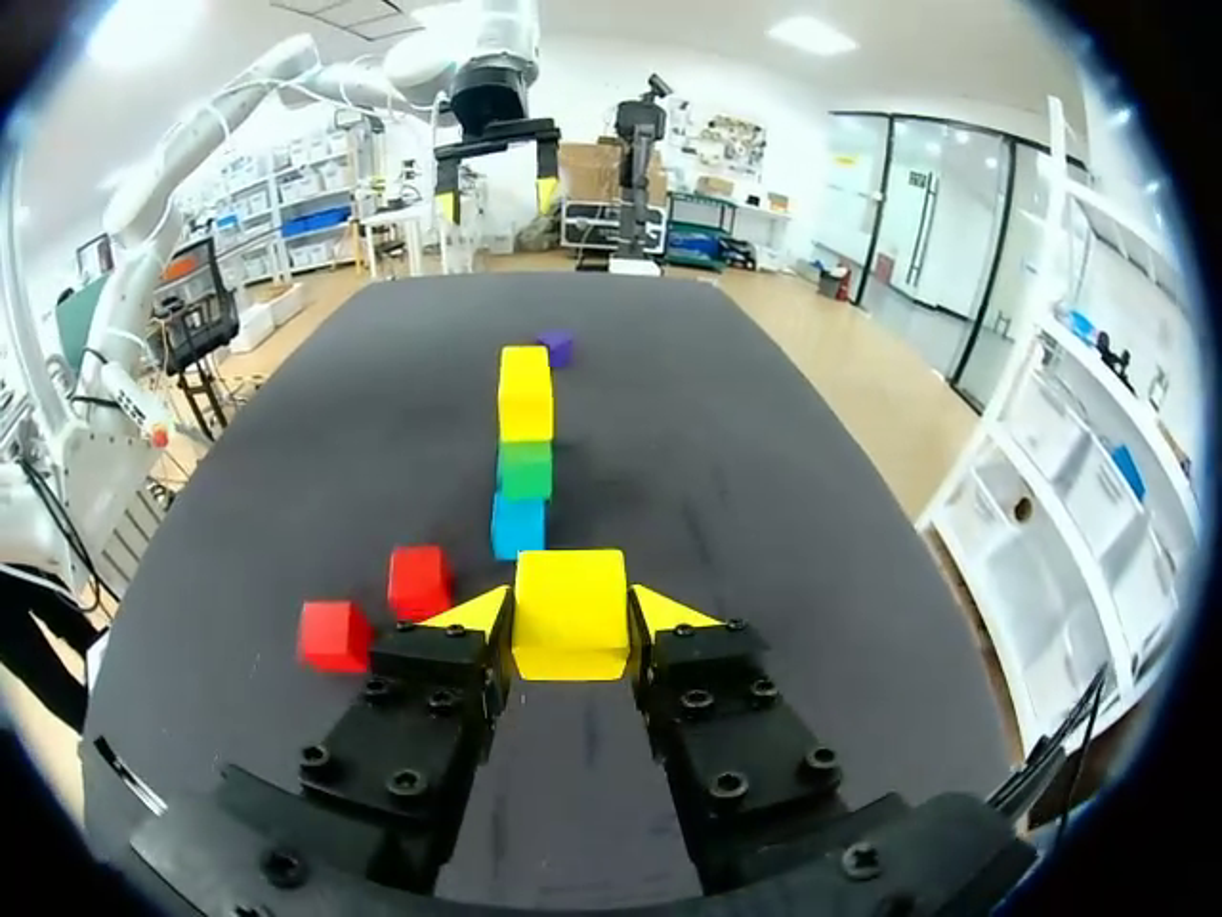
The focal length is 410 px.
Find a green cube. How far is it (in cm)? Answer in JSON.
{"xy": [524, 463], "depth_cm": 22.1}
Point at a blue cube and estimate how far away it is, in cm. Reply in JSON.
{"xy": [520, 520], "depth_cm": 22.7}
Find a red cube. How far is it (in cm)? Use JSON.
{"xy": [417, 591], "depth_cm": 18.5}
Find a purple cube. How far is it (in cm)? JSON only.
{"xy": [558, 342], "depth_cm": 40.3}
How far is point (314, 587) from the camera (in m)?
0.204
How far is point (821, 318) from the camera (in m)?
2.940
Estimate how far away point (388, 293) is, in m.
0.607
